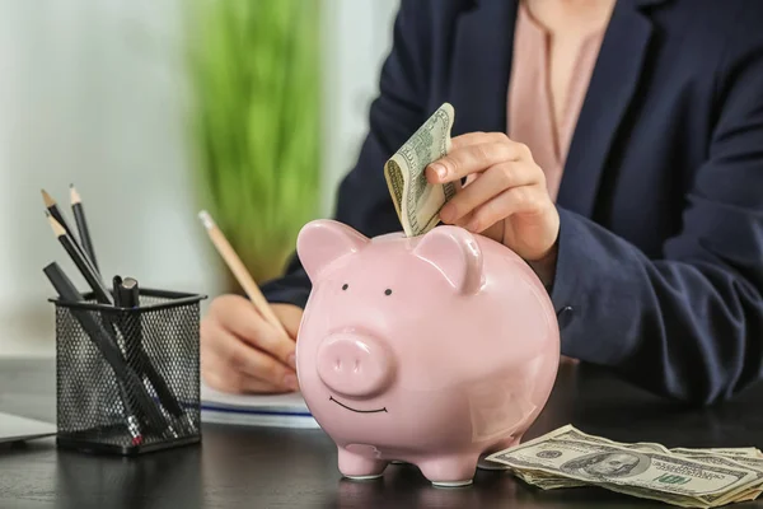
The dollar bill in coin slot seen at [413, 174] sits 105.6cm from the camera.
The actual length of the dollar bill on table seen at [637, 468] is close to 15.5cm.
The physical width of the pink piggy bank comes out to 15.4cm.
The estimated width of the black mesh pen holder is 9.3cm.
